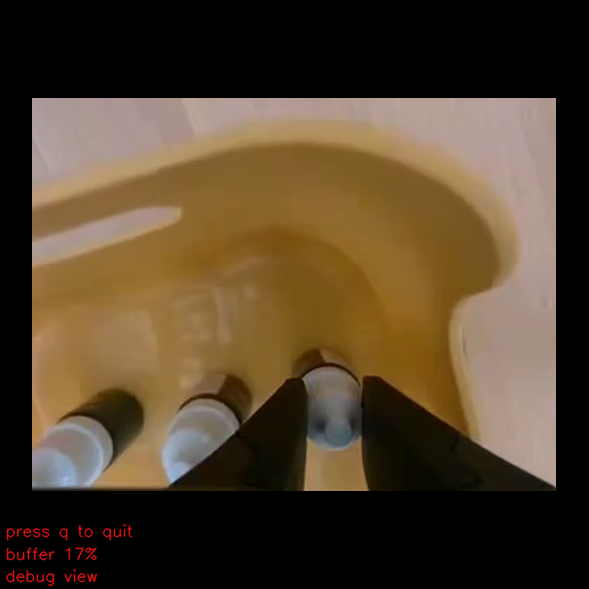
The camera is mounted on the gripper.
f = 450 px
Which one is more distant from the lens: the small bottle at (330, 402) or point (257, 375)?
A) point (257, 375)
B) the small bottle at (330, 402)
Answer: A
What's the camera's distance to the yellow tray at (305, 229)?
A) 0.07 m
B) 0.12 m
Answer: B
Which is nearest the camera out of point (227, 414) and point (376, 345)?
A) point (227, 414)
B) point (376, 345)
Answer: A
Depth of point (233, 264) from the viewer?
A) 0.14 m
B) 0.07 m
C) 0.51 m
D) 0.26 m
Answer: A
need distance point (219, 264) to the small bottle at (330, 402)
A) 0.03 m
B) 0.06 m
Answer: B
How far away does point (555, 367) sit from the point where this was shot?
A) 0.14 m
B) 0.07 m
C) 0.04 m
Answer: A
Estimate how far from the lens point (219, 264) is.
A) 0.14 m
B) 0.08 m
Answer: A
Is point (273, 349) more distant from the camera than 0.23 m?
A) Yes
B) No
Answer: B
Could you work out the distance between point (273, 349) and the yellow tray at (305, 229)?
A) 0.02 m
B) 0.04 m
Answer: B
